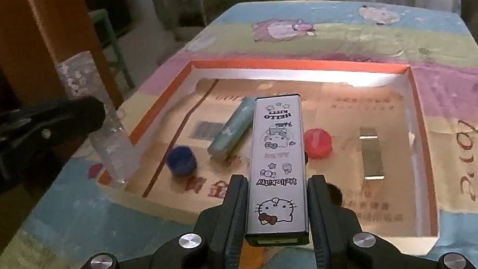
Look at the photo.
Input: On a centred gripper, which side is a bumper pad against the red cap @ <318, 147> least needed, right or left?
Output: left
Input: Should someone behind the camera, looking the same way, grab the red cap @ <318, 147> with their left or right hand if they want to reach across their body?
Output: left
